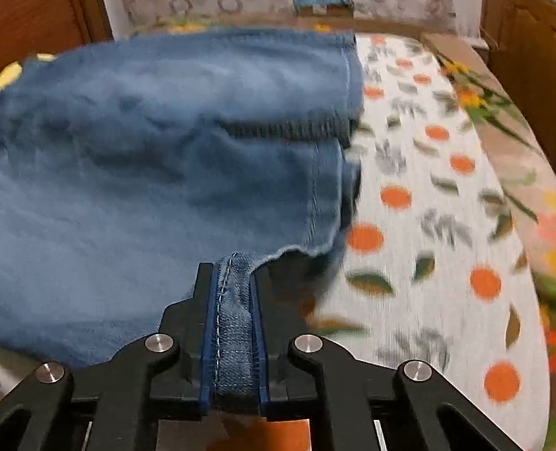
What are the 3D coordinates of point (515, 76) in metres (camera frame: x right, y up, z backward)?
(1.222, 0.689, -1.405)

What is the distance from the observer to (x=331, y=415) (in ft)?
0.204

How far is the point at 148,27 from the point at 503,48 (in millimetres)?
1785

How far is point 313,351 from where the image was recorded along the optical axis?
0.080 meters

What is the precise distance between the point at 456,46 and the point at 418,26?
0.253 m

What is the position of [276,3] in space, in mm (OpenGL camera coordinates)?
(27, 1296, -1842)

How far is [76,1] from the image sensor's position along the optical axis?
1.090m

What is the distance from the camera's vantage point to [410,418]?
0.063 m

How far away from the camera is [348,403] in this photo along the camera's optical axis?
0.065 metres

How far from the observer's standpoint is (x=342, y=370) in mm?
75

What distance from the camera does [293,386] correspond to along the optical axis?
7.4 cm

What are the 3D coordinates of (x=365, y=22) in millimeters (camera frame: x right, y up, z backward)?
(385, 816, -1288)

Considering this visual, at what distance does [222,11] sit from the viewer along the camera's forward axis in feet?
6.267

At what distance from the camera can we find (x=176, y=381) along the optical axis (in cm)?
7.2

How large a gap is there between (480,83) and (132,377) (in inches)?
43.13

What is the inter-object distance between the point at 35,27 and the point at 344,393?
141.8cm

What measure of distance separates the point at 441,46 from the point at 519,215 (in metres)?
0.907

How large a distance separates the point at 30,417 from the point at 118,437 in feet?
0.071
